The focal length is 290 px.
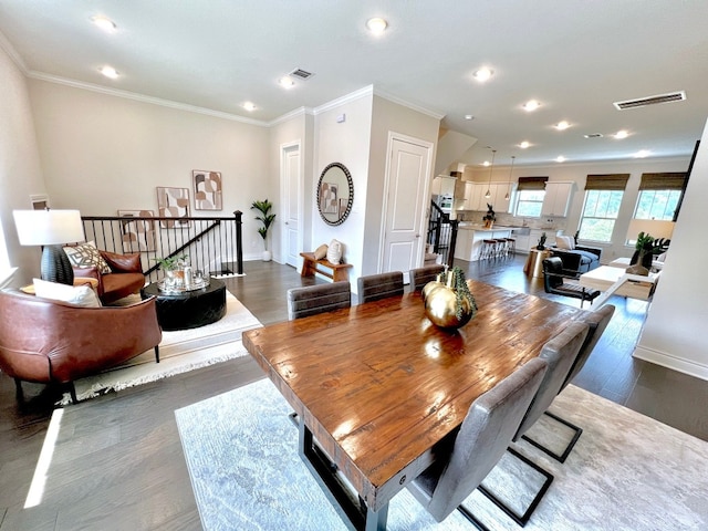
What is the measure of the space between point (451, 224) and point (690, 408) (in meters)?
4.59

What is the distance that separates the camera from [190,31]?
2713 mm

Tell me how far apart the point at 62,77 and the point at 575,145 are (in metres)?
9.45

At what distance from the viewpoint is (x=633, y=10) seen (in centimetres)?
206

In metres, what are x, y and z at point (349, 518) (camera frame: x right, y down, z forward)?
(-0.02, 1.12, 1.26)

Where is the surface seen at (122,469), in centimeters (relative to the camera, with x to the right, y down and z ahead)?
(-121, 106, 149)

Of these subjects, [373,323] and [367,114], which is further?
[367,114]

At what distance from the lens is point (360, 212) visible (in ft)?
13.9

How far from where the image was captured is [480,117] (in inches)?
187

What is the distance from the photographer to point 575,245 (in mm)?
8164

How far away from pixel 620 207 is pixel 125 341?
11.1 metres

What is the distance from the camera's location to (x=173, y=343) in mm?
2660

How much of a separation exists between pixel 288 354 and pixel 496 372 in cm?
90

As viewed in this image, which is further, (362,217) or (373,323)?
(362,217)

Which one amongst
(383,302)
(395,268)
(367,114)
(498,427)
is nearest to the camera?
(498,427)

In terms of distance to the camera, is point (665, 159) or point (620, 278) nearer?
point (620, 278)

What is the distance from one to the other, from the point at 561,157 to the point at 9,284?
1087cm

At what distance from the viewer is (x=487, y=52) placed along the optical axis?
273cm

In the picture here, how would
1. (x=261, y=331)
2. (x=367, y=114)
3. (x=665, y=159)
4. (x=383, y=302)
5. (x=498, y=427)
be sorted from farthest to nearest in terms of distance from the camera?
(x=665, y=159), (x=367, y=114), (x=383, y=302), (x=261, y=331), (x=498, y=427)

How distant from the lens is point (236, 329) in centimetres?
301

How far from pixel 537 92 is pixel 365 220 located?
2.69 metres

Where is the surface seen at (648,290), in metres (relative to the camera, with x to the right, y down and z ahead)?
(3.38, 0.29, 3.27)

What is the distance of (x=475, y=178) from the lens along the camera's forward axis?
11133 millimetres
